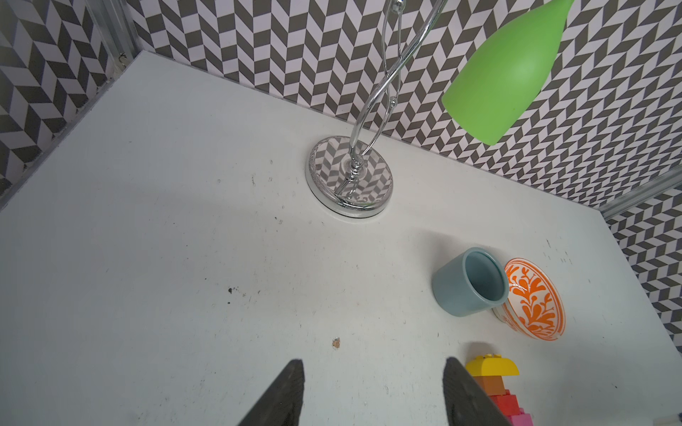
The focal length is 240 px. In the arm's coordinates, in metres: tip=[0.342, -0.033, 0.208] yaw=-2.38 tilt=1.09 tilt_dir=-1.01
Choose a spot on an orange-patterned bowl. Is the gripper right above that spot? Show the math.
Orange-patterned bowl: pixel (531, 311)
Spot straight below the gripper: (295, 385)
Error right in the picture: about 0.357 m
Error up in the picture: about 0.102 m
Picture right, in the arm's axes = (cos(yaw), sin(yaw)) = (cos(-2.38), sin(-2.38)) = (-0.724, -0.690)
Picture up, in the arm's axes = (-sin(yaw), cos(yaw)) = (0.690, -0.724)
Move = error right * picture right + error up * picture up = 0.357 * (-0.724, -0.690) + 0.102 * (0.690, -0.724) = (-0.188, -0.320) m
New position = tip + move = (0.342, -0.033) + (-0.188, -0.320) = (0.154, -0.353) m
Length of the move = sqrt((-0.188)^2 + (-0.320)^2) = 0.371 m
Lined up (within 0.02 m)? 0.371 >= 0.02, so no
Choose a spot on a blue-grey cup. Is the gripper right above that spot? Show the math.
Blue-grey cup: pixel (470, 284)
Spot straight below the gripper: (295, 385)
Error right in the picture: about 0.189 m
Error up in the picture: about 0.101 m
Picture right, in the arm's axes = (cos(yaw), sin(yaw)) = (cos(-2.38), sin(-2.38)) = (-0.724, -0.690)
Picture up, in the arm's axes = (-sin(yaw), cos(yaw)) = (0.690, -0.724)
Move = error right * picture right + error up * picture up = 0.189 * (-0.724, -0.690) + 0.101 * (0.690, -0.724) = (-0.067, -0.204) m
New position = tip + move = (0.342, -0.033) + (-0.067, -0.204) = (0.275, -0.237) m
Length of the move = sqrt((-0.067)^2 + (-0.204)^2) = 0.215 m
Lined up (within 0.02 m)? 0.215 >= 0.02, so no
